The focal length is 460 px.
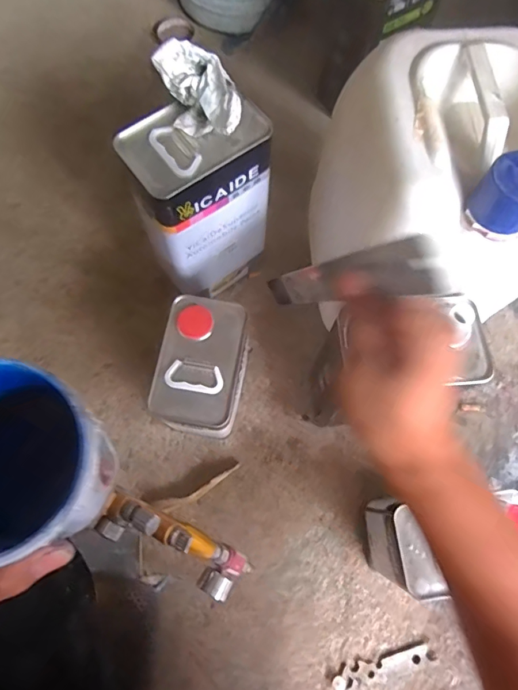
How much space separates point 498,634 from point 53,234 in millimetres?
831

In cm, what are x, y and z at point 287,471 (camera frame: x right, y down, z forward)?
(4.5, 20.1, 72.5)

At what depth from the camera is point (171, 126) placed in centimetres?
53.1

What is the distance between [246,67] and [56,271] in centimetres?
58.9

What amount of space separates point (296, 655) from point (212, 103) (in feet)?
2.38

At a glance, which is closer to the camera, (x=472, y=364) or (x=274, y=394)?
(x=472, y=364)

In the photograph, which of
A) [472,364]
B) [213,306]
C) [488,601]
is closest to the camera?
[488,601]

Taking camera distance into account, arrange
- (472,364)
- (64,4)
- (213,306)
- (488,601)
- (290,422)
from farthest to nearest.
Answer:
(64,4), (290,422), (213,306), (472,364), (488,601)

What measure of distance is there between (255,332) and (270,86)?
1.888 feet

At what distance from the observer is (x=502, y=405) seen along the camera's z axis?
76.3 centimetres

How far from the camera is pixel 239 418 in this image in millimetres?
746

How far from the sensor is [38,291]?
31.26 inches

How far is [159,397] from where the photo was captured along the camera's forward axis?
0.59 m

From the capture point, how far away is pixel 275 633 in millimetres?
659

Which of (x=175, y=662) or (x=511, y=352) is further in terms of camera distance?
(x=511, y=352)

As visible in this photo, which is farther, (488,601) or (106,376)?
(106,376)

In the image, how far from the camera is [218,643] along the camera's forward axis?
660mm

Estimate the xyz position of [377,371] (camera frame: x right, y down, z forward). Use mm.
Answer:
(68, 15, 264)

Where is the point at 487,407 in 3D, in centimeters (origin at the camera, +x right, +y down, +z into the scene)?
(38.0, 10.4, 76.2)

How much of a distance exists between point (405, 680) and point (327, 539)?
0.679 feet

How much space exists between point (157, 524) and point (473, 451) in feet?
1.85

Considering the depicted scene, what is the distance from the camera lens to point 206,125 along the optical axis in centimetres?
52.1

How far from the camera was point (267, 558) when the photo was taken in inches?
26.83
